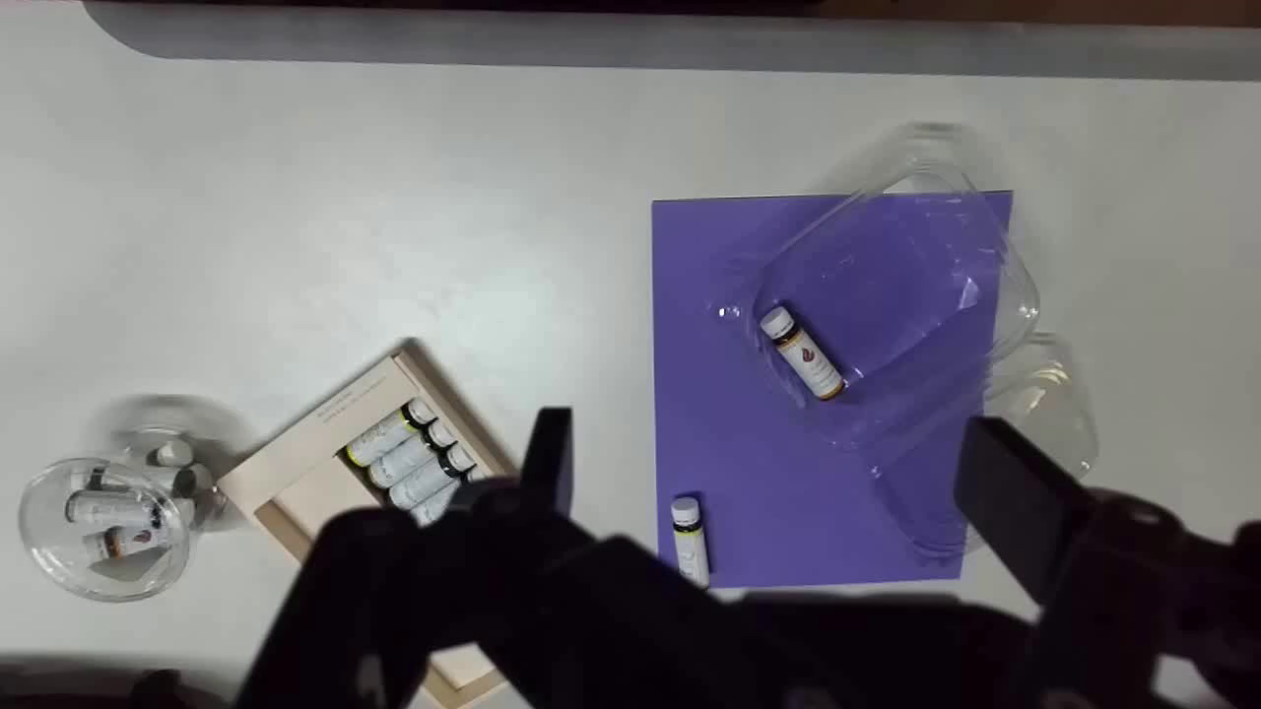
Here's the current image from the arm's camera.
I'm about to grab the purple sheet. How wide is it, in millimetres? Approximately 259 millimeters
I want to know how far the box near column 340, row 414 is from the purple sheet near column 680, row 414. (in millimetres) Approximately 258 millimeters
